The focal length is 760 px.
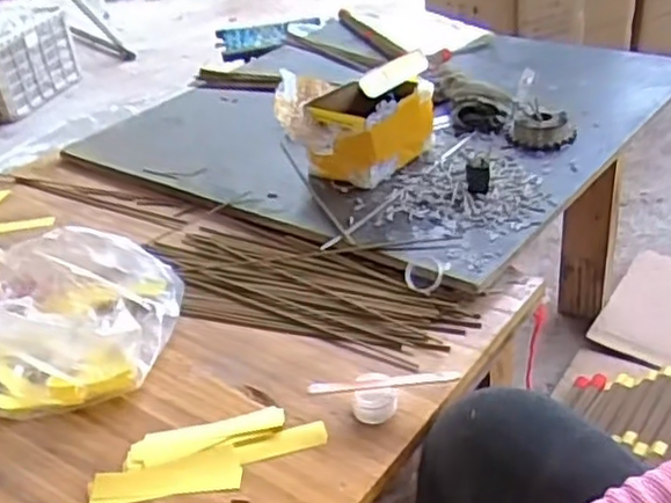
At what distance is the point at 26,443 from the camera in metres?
0.638

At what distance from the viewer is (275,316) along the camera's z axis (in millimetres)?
742

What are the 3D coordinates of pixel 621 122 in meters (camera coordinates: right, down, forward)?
(0.374, -0.169, 0.980)

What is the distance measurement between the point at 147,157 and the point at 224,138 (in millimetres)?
113

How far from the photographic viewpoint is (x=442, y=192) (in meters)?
0.861

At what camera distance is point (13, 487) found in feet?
1.965

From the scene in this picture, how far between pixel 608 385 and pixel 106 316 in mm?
764

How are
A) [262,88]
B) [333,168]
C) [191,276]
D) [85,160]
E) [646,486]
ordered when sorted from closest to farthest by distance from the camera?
1. [646,486]
2. [191,276]
3. [333,168]
4. [85,160]
5. [262,88]

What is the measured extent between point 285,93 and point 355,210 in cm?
19.4

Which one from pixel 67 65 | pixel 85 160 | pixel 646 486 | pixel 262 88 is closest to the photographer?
pixel 646 486

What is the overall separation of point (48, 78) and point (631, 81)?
6.954 ft

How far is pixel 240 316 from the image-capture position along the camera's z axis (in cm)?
74.7

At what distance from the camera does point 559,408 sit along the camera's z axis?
564 millimetres

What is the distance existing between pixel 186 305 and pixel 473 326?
0.286 meters

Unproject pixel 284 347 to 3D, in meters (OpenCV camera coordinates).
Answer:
(-0.047, 0.088, 0.705)

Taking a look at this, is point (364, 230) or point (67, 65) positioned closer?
point (364, 230)

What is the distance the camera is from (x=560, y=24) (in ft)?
6.659

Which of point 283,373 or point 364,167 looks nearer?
point 283,373

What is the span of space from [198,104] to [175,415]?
663mm

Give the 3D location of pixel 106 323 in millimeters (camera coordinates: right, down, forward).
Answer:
(-210, 66, 707)

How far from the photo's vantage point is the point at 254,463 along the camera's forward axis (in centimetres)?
59.2

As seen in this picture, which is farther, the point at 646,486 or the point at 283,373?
the point at 283,373

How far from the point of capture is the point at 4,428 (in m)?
0.654
